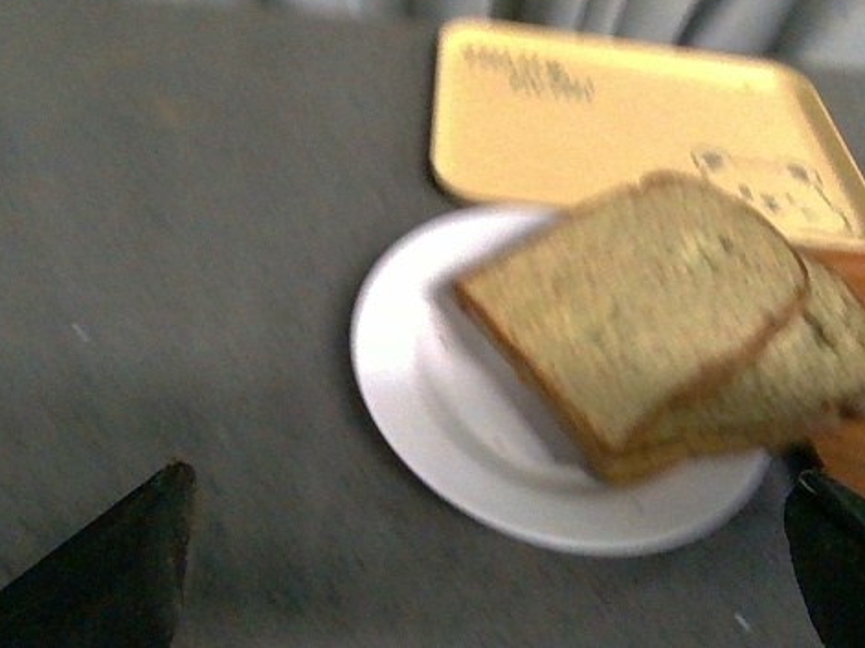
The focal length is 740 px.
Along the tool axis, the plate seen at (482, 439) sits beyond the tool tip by 19.2 centimetres.
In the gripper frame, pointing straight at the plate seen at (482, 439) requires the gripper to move down.
